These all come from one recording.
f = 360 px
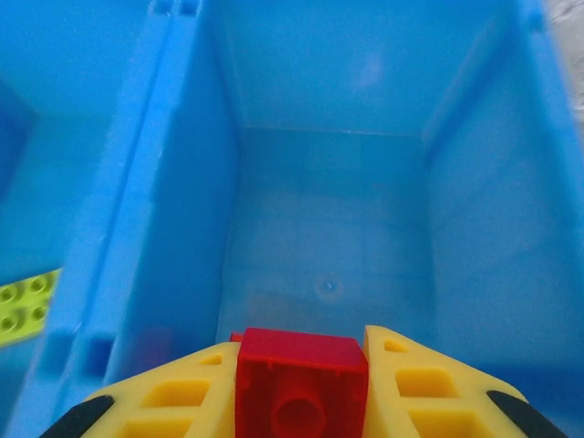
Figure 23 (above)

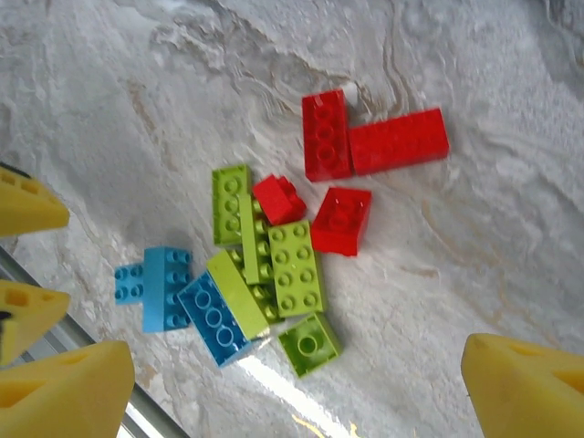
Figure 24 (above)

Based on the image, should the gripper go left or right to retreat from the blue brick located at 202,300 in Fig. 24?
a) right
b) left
a
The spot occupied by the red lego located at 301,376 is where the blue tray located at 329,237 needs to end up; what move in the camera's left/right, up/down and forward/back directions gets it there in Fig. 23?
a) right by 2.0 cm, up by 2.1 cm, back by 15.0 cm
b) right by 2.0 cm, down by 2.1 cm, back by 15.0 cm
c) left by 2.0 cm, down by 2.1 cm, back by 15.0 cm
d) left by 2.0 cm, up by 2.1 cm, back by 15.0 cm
c
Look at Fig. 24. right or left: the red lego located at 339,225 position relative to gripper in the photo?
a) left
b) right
b
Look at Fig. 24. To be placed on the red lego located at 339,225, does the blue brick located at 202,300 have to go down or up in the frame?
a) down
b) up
b
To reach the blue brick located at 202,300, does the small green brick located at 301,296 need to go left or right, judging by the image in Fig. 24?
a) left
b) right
a
